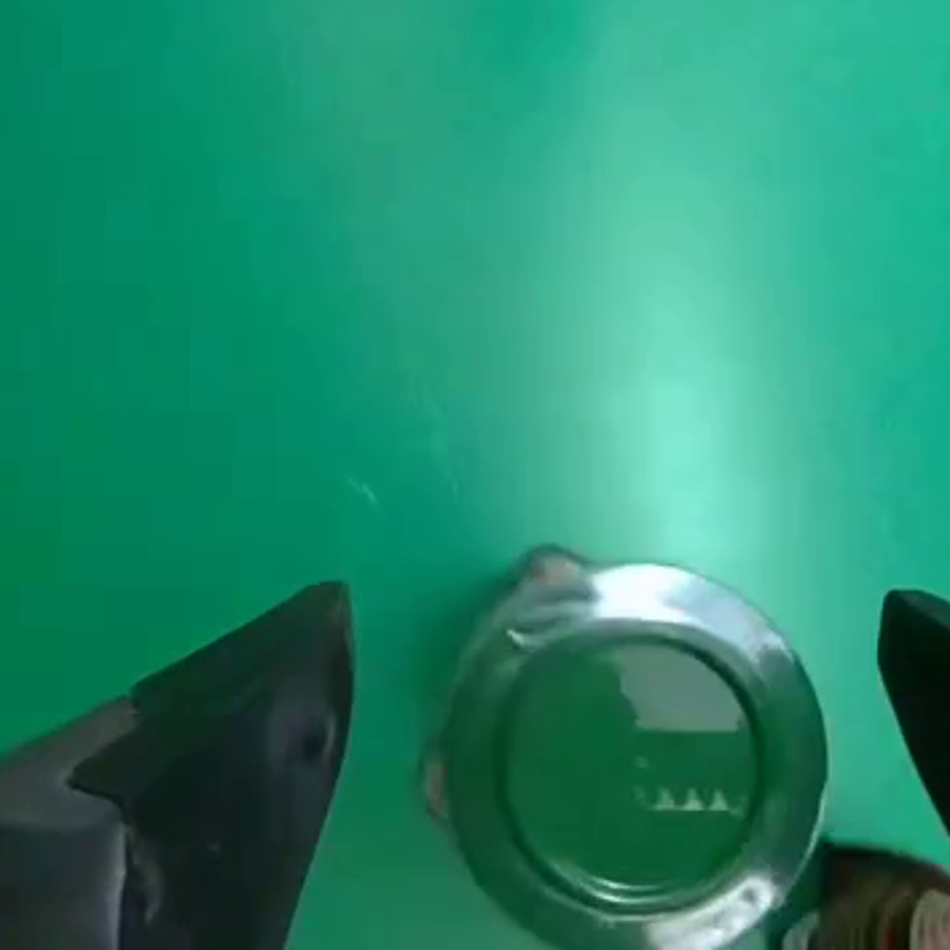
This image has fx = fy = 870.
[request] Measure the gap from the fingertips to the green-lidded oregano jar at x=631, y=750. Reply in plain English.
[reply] About 2cm straight-line.
